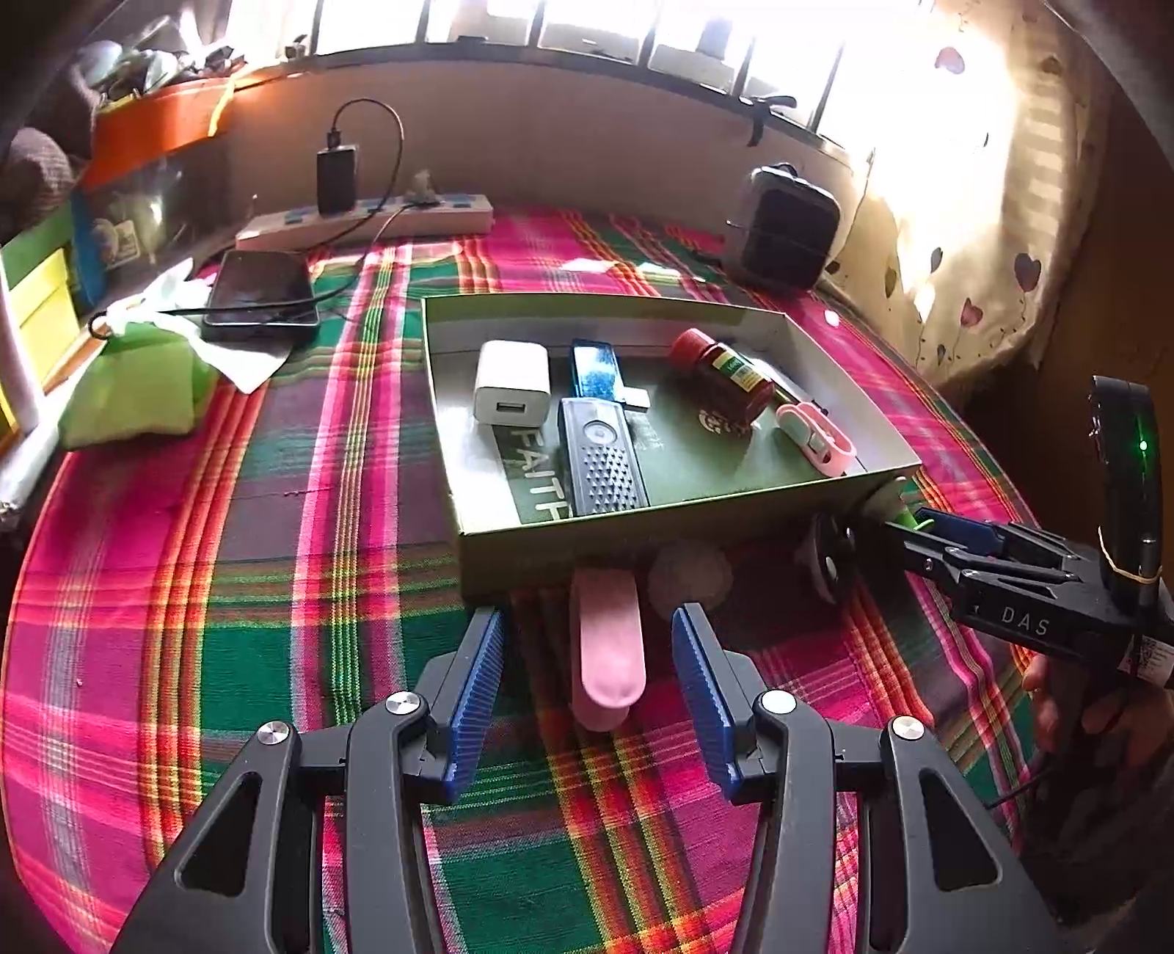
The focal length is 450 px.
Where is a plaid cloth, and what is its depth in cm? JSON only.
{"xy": [238, 574], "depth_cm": 12.7}
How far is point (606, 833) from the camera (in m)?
0.10
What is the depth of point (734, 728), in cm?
7.2
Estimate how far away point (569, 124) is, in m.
0.42
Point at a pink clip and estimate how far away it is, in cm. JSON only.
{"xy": [609, 677], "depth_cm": 11.5}
